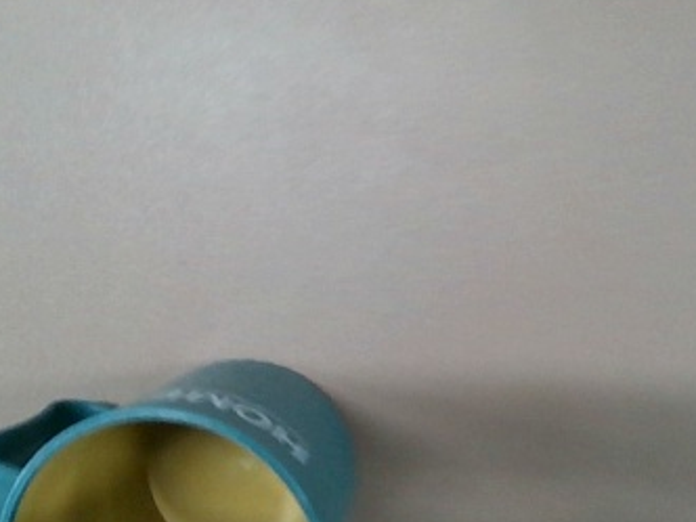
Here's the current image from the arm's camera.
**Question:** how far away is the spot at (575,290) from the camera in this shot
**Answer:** 0.277 m

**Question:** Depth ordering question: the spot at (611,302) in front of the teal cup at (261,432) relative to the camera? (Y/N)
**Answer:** N

